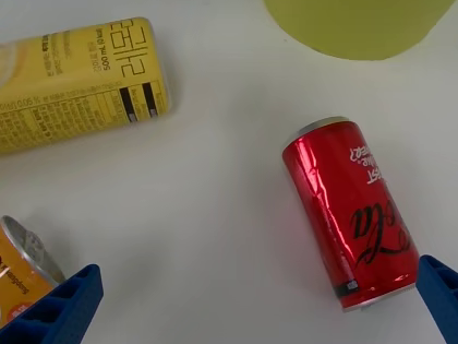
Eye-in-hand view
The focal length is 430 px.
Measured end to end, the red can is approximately 10 cm.
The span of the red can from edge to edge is 5 cm.
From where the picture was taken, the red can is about 23 cm away.
